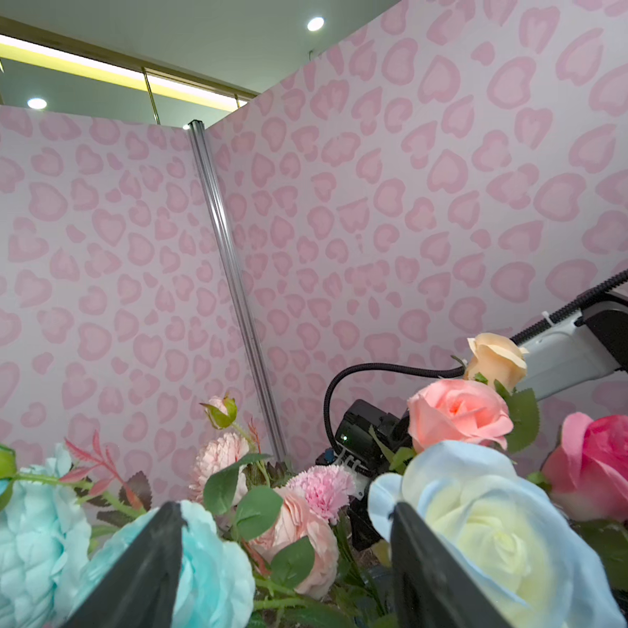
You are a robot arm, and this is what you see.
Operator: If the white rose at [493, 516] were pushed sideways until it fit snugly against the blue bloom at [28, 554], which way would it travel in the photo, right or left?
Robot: left
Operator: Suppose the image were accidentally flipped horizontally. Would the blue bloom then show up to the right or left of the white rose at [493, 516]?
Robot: right
